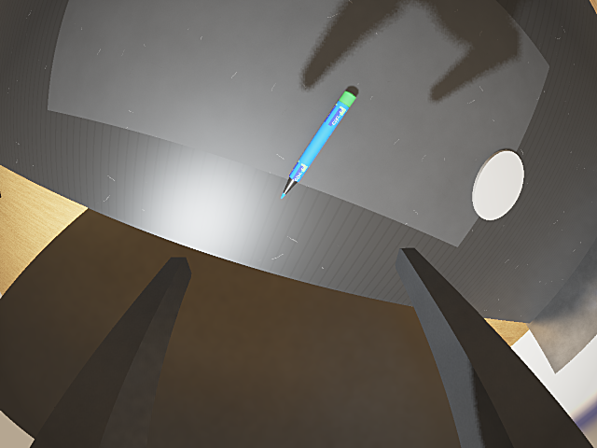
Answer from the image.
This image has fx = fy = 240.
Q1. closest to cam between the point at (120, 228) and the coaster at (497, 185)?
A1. The nearer one is the coaster at (497, 185).

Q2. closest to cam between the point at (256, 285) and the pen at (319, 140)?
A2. The nearer one is the pen at (319, 140).

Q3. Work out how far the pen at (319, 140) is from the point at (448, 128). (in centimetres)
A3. Best guess: 13.0 centimetres.

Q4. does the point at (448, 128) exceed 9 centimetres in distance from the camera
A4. yep

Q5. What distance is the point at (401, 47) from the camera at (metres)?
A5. I'd say 0.155 metres.

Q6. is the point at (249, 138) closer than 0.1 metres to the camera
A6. nope

